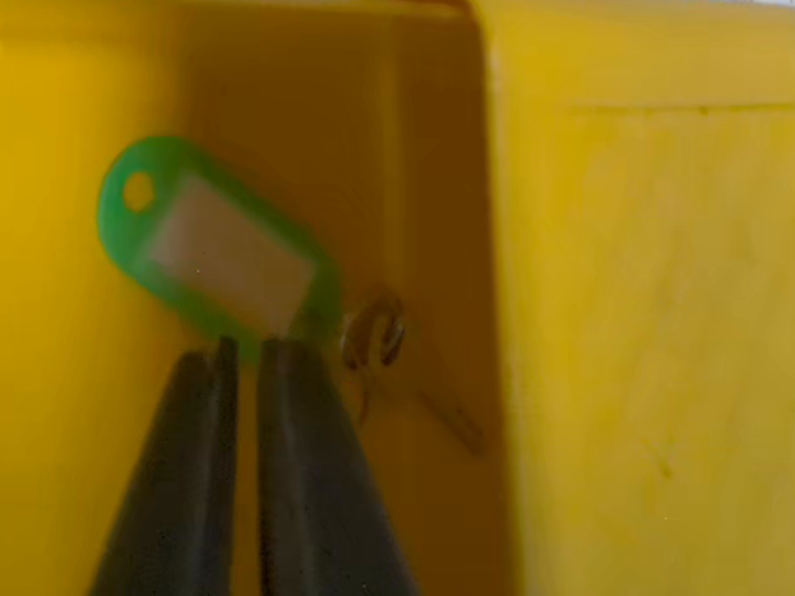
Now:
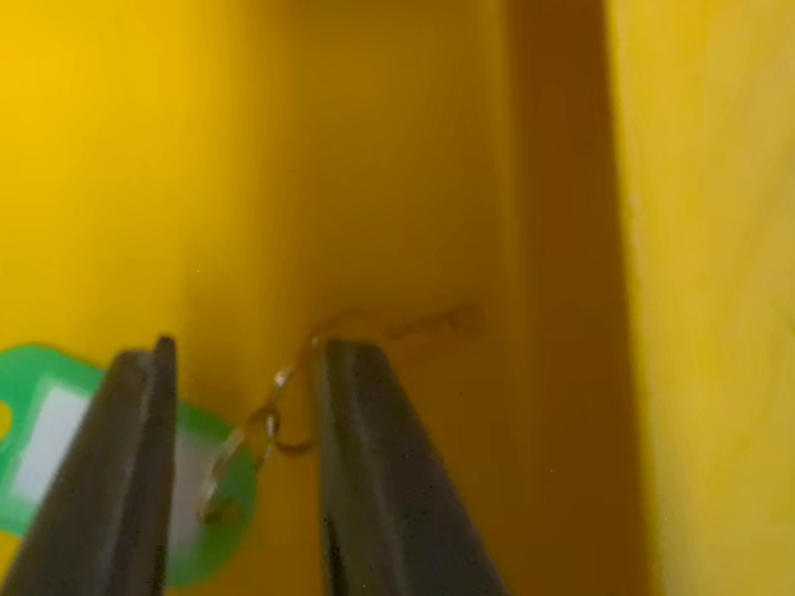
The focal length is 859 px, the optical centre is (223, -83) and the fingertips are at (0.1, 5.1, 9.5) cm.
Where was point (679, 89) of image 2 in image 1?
[567, 241]
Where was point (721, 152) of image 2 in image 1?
[603, 298]
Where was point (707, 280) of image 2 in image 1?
[586, 429]
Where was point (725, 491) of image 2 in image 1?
out of view
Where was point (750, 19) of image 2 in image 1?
[627, 158]
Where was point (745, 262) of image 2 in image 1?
[622, 407]
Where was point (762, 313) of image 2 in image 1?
[636, 456]
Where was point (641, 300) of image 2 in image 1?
[523, 456]
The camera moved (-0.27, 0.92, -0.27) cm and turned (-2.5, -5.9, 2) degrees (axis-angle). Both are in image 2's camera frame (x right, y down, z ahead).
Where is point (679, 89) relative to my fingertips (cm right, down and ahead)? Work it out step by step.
In image 1: (567, 241)
Lens distortion: small, but non-square pixels can throw off triangulation
Estimated depth ≈ 9.1 cm
Right of the camera = (x − centre x) × depth / focal length = (679 − 223) × 9.1 / 859 = 4.8 cm
Down from the camera = (y − centre y) × depth / focal length = (89 − (-83)) × 9.1 / 859 = 1.8 cm
Offset = (right, down, depth) − fingertips = (4.8, 1.8, 9.1) − (0.1, 5.1, 9.5) = (4.7, -3.3, -0.4) cm
Would closing now pinch that exact spot? no
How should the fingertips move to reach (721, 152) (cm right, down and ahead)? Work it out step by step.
In image 1: (603, 298)
Lens distortion: small, but non-square pixels can throw off triangulation
Estimated depth ≈ 9.3 cm
Right of the camera ≈ 5.4 cm
Down from the camera ≈ 2.4 cm
Offset = (right, down, depth) − fingertips = (5.4, 2.4, 9.3) − (0.1, 5.1, 9.5) = (5.3, -2.7, -0.2) cm
Would closing now pinch that exact spot? no
